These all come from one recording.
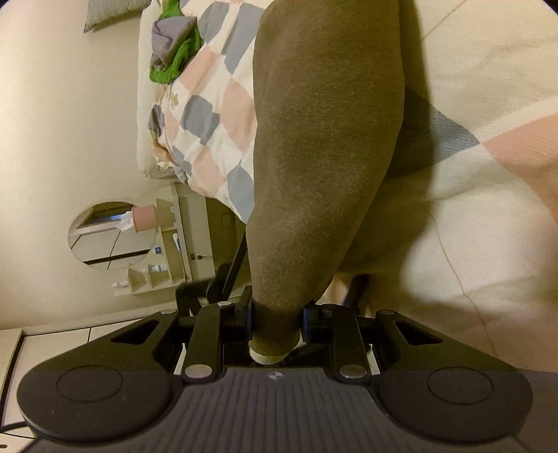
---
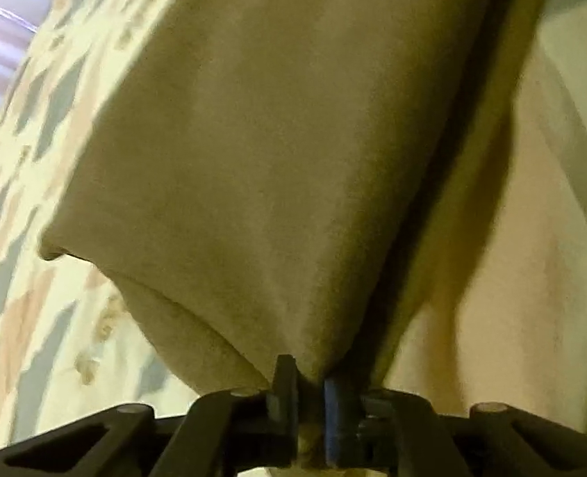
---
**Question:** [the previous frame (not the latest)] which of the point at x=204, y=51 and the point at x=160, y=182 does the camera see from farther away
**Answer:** The point at x=160, y=182, by depth.

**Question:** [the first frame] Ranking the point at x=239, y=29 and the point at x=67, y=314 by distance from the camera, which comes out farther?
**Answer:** That would be the point at x=67, y=314.

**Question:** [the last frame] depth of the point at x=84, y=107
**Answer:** 52.5 centimeters, roughly.

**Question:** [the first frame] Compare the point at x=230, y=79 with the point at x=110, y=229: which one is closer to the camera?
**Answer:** Closer: the point at x=230, y=79

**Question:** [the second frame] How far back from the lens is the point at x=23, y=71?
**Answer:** 105.3 centimeters.

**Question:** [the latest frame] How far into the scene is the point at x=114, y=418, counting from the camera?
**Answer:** About 8.6 centimeters from the camera.

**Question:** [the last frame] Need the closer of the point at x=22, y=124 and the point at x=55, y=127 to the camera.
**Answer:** That would be the point at x=55, y=127.

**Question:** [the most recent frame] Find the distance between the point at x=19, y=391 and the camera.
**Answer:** Somewhere near 37.0 centimeters.

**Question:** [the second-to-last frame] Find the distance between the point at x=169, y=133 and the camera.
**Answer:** Roughly 70.5 centimeters from the viewpoint.

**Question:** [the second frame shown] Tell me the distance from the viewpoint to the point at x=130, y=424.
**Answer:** 8.4 centimeters.

